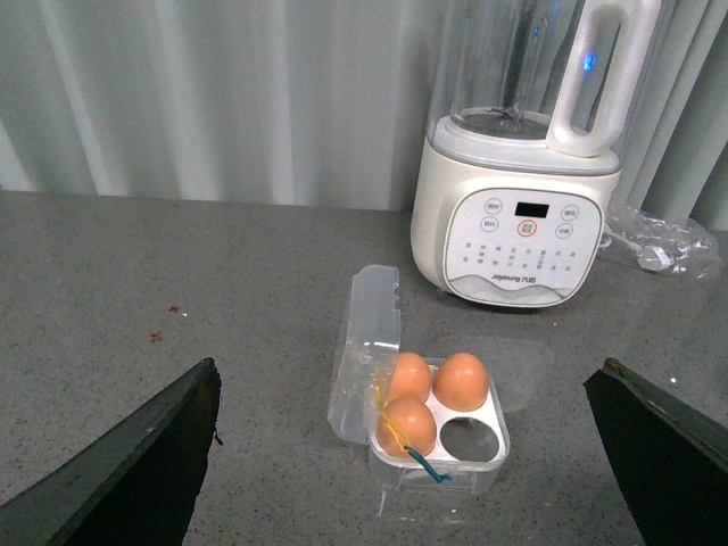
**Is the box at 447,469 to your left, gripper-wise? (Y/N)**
N.

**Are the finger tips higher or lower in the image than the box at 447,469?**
Higher.

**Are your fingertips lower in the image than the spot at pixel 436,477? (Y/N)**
N.

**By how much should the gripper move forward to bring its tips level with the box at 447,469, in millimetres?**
About 113 millimetres.

